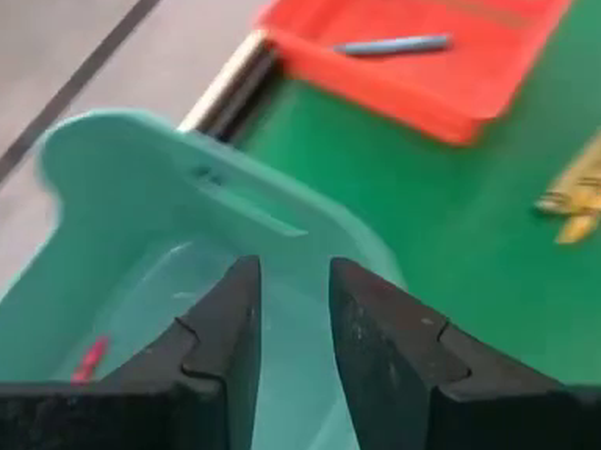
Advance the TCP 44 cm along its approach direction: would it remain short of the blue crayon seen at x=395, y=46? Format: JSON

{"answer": false}

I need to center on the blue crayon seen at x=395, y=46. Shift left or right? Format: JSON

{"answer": "right"}

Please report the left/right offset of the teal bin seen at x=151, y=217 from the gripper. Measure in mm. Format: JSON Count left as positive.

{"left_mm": 67}

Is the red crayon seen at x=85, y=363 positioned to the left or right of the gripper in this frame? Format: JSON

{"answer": "left"}

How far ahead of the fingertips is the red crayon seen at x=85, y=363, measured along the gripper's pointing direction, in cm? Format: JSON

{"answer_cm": 15}

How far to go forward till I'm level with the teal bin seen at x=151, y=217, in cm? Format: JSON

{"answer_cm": 17}

